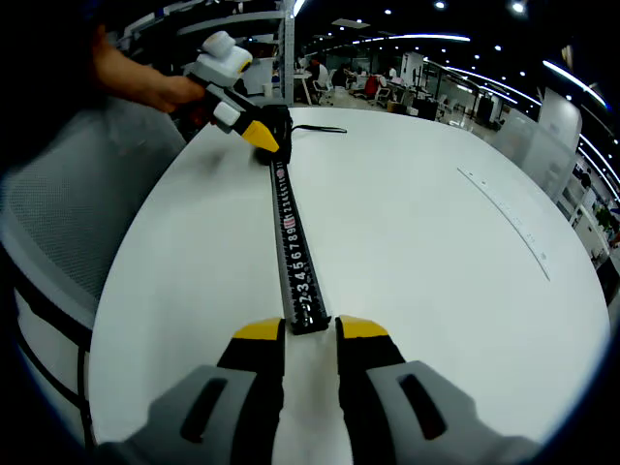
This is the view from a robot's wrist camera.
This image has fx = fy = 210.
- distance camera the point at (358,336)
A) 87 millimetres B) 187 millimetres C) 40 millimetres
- A
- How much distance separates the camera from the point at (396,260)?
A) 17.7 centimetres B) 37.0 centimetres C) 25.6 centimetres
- A
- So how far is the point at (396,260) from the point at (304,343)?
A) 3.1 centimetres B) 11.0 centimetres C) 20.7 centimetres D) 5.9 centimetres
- B
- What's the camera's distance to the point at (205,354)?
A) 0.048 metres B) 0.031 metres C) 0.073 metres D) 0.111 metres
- D
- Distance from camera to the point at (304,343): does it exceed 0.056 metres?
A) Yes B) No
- A
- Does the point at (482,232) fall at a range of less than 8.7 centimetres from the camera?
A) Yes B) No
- B
